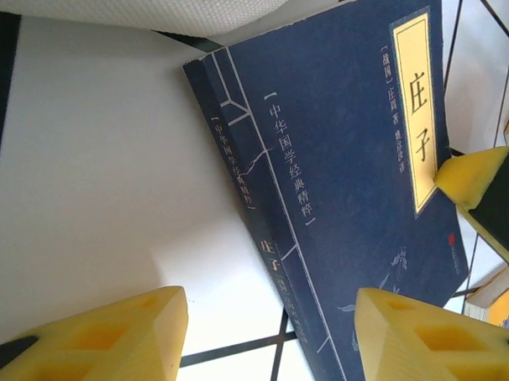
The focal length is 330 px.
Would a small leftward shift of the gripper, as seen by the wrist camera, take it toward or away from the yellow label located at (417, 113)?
away from
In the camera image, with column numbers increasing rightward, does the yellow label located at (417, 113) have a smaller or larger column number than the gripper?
larger
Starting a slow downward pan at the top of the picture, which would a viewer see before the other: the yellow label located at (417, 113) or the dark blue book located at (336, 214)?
the yellow label
